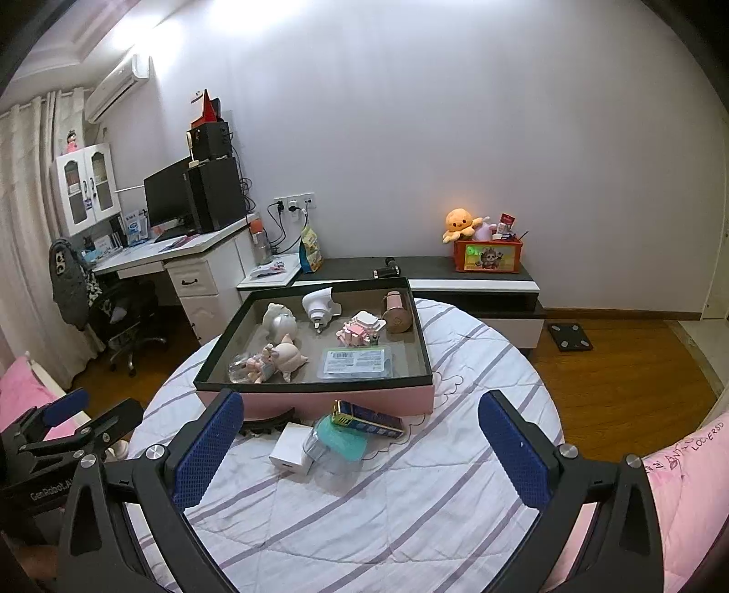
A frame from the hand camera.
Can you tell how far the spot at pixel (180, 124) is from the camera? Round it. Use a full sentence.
The spot at pixel (180, 124) appears at a camera distance of 126 cm.
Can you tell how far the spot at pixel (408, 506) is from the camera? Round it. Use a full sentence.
The spot at pixel (408, 506) appears at a camera distance of 20 cm.
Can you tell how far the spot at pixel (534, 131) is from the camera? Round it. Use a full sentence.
The spot at pixel (534, 131) appears at a camera distance of 100 cm.
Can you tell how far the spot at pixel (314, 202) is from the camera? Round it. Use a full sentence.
The spot at pixel (314, 202) appears at a camera distance of 145 cm.
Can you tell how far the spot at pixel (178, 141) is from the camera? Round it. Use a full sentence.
The spot at pixel (178, 141) appears at a camera distance of 133 cm.
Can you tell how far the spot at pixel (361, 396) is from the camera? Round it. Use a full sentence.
The spot at pixel (361, 396) appears at a camera distance of 28 cm.
